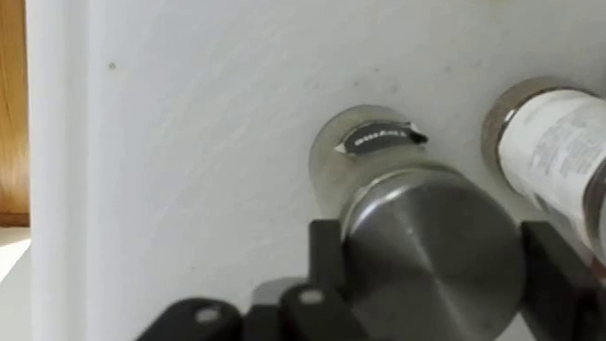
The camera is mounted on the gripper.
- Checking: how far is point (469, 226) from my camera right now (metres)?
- Around 0.156 m.
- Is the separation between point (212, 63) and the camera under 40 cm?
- Yes.
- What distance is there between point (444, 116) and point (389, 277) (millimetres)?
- Around 113 mm.
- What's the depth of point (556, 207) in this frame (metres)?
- Around 0.203 m.
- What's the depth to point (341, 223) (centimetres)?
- Around 16.9 cm.
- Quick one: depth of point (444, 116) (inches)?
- Around 10.0 in.
